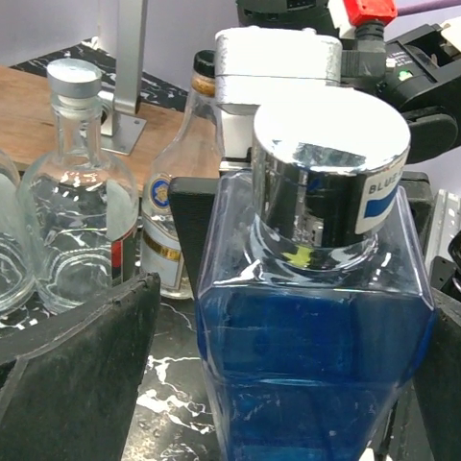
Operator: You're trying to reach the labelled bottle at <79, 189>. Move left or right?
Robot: Left
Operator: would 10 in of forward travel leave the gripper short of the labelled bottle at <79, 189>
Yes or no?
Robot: No
